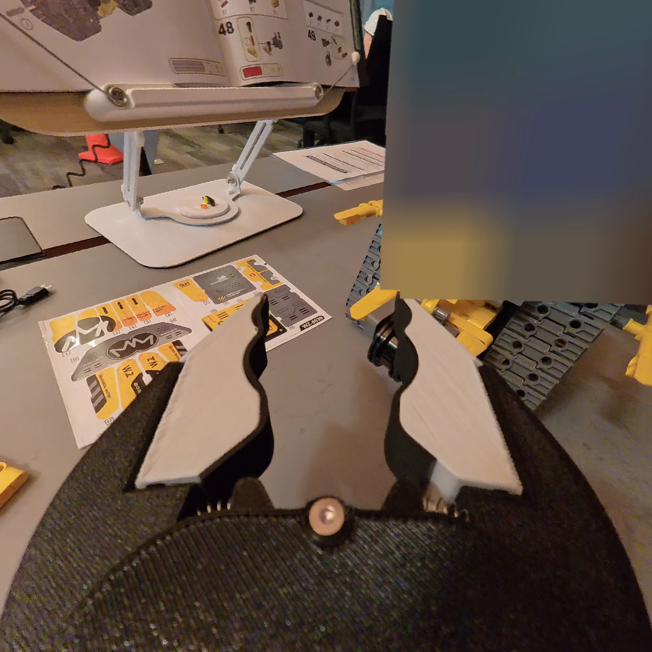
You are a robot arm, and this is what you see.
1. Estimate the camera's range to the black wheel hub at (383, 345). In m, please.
About 0.159 m.
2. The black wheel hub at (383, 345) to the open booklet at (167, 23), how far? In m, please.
About 0.271 m.
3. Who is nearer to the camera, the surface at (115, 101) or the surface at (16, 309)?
The surface at (115, 101).
